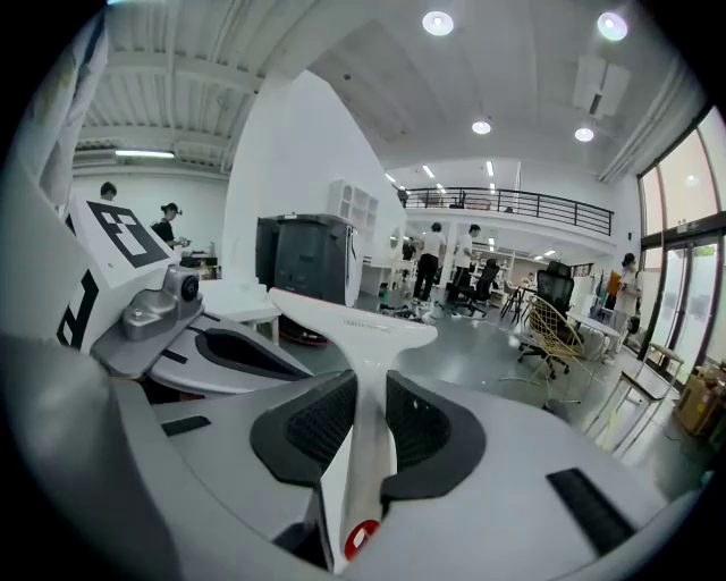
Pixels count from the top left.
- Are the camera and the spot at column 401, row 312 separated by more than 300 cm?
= No
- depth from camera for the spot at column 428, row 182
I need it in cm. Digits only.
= 647.1
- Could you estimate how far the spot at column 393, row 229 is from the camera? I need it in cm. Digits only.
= 404.0
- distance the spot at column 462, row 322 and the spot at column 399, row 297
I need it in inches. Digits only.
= 50.1
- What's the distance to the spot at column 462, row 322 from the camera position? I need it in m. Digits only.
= 2.398
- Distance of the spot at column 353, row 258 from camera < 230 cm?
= Yes
